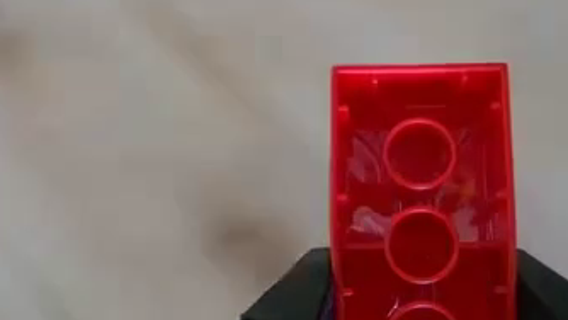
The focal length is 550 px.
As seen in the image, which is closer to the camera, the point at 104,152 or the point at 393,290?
the point at 393,290

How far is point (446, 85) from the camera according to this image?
0.093 metres

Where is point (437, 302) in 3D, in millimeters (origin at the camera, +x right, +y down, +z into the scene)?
(25, 23, 87)

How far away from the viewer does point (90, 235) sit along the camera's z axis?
0.484 ft

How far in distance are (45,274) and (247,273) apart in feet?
0.173

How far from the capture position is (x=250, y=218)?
138 millimetres

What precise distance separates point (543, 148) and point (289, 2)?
0.243 feet

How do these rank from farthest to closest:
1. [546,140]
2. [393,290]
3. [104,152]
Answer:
[104,152], [546,140], [393,290]

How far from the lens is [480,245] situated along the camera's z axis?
8.7 centimetres

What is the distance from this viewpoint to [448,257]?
88mm

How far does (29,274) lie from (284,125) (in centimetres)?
7.5

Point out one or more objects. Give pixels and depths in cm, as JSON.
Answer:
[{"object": "brick", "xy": [422, 247], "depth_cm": 8.9}]

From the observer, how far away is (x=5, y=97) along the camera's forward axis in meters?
0.161

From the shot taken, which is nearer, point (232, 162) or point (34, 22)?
point (232, 162)

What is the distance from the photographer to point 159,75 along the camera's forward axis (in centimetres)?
15.1

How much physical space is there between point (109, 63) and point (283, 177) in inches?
2.25

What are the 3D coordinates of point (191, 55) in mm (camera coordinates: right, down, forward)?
(-23, -27, 150)

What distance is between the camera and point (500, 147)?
0.088 meters
